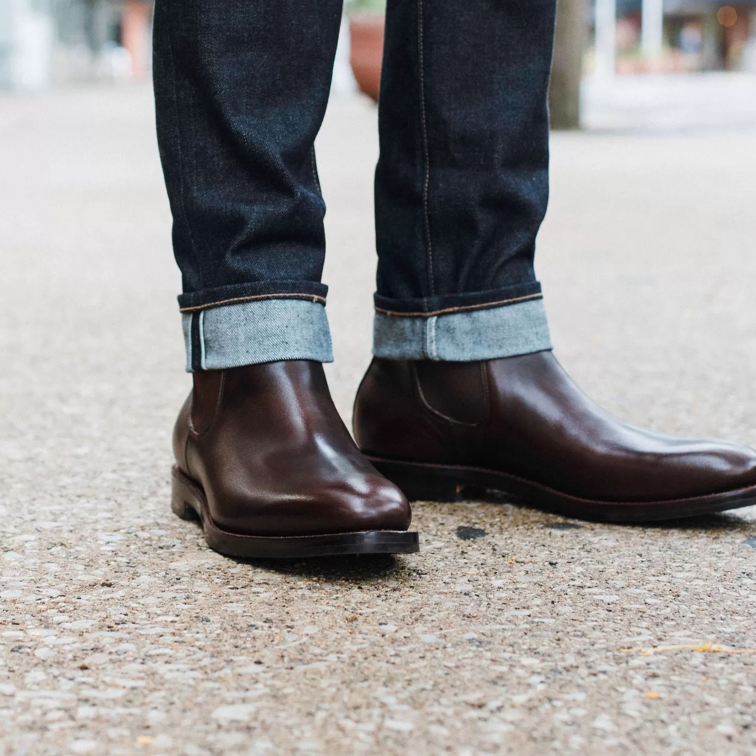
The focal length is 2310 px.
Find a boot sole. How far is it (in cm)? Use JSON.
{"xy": [554, 500], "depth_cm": 159.7}
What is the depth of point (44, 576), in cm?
153.0
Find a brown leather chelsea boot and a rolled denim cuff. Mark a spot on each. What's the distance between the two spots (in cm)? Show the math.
Brown leather chelsea boot: pixel (539, 443), depth ≈ 159.2 cm
Rolled denim cuff: pixel (464, 333), depth ≈ 159.5 cm
Gap in the image plane ≈ 9.1 cm
Depth gap = 159.5 − 159.2 = 0.3 cm
Total distance = √(gap in the image plane² + depth gap²) = √(9.1² + 0.3²) = 9.1 cm
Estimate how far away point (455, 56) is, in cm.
159.7
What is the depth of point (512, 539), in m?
1.575
